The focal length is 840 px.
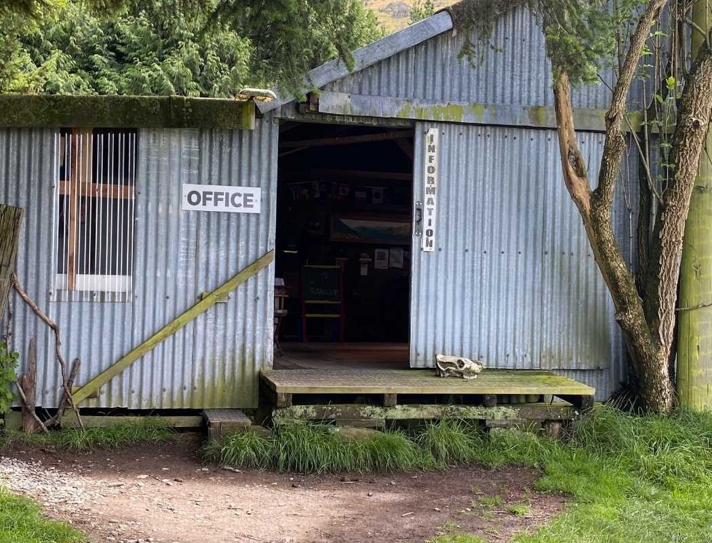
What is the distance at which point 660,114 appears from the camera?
891 cm

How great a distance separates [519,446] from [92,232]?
4.43m

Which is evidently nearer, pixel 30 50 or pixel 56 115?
pixel 56 115

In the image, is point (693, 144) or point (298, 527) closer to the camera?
point (298, 527)

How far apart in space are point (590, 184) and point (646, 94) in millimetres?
1205

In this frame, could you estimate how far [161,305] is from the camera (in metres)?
8.05

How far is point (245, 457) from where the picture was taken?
711 centimetres

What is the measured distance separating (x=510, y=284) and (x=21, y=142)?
4997 mm

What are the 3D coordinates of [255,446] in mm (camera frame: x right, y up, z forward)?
(-860, -1496, 7207)

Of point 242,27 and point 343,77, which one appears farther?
point 343,77

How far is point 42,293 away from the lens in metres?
7.80

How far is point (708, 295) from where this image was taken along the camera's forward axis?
867 centimetres

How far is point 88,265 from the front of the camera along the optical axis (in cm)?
794

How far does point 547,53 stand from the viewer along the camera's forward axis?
7.51 meters

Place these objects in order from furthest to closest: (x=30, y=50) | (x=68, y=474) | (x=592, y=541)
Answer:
(x=30, y=50) > (x=68, y=474) > (x=592, y=541)

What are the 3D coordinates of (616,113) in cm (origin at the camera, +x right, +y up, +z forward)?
(248, 150, 802)

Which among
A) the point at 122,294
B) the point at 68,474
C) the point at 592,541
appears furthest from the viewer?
the point at 122,294

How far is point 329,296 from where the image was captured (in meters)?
12.9

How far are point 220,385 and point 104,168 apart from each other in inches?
92.1

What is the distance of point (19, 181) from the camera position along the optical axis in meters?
7.79

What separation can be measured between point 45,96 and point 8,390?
105 inches

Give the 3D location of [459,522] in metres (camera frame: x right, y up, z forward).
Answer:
(0.72, -1.76, 5.91)

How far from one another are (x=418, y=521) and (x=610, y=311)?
13.6 feet
